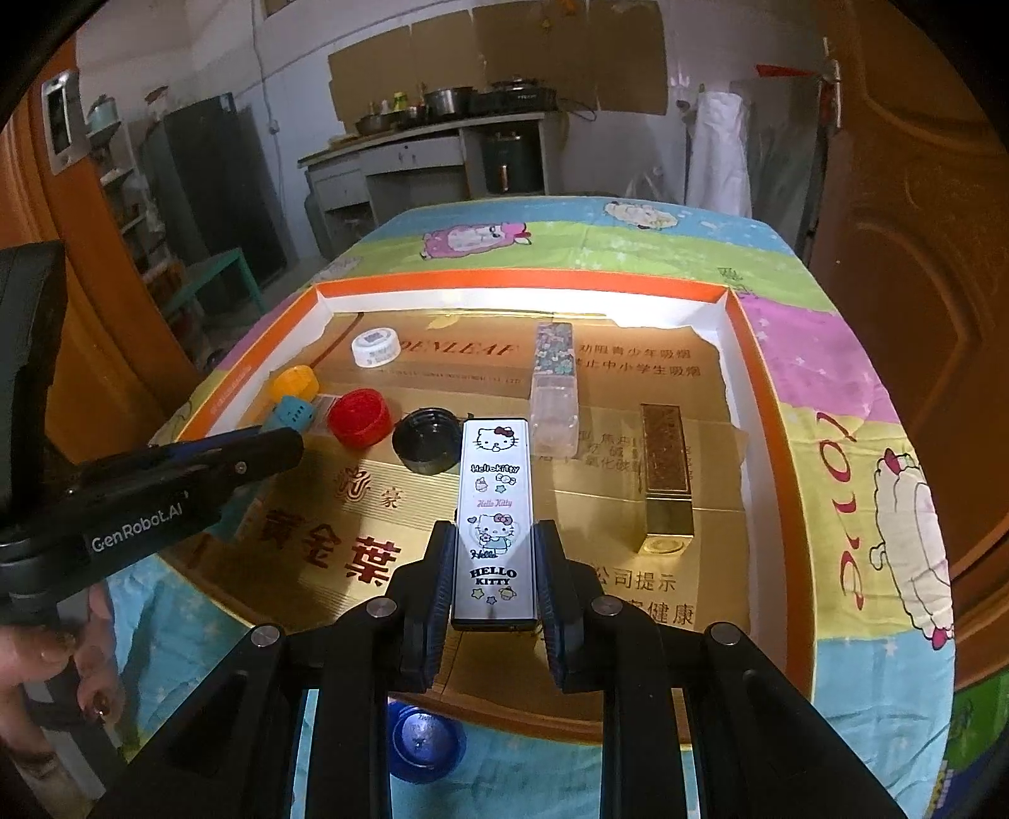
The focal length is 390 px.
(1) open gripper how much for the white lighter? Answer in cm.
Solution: approximately 2.5 centimeters
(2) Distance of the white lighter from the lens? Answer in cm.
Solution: approximately 12.6 centimeters
